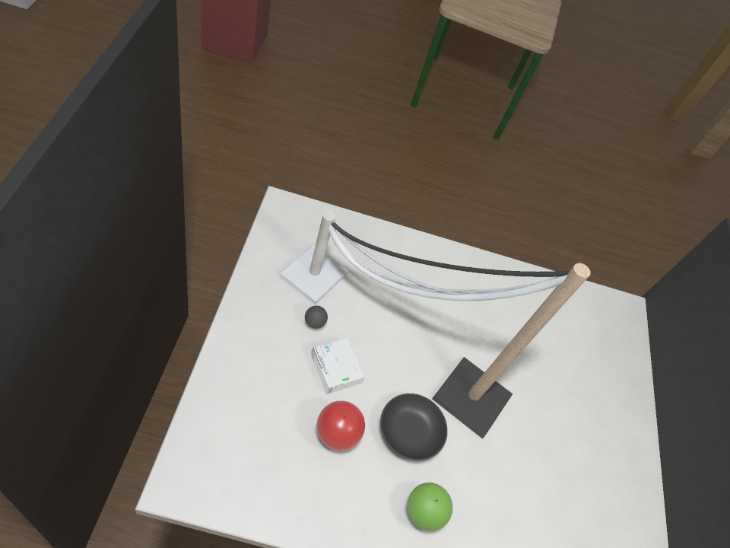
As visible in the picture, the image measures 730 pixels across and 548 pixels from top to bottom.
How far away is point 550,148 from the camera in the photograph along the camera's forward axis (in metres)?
2.69

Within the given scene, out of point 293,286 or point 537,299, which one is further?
point 537,299

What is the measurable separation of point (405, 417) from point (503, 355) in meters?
0.21

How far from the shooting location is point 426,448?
1.06 metres

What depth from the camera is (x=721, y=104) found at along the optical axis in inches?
125.22

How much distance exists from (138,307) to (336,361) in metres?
0.50

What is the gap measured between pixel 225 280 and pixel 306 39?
1.34 meters

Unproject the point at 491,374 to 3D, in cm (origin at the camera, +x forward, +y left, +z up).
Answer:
(104.4, -21.3, -17.0)

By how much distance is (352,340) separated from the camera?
1159 mm

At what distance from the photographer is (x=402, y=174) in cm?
240.4

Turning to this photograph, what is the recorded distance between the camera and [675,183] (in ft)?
8.96

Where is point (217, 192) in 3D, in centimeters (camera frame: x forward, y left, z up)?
(216.2, 51.6, 28.5)

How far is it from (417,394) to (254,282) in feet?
1.22

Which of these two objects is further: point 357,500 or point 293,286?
point 293,286

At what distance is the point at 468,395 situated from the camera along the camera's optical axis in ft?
3.70

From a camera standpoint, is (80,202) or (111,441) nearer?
(80,202)

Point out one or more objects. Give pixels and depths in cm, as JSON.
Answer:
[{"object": "ball", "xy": [315, 317], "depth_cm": 112.5}, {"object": "bowl", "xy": [414, 427], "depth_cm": 108.3}]

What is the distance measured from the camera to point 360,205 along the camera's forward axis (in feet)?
7.44
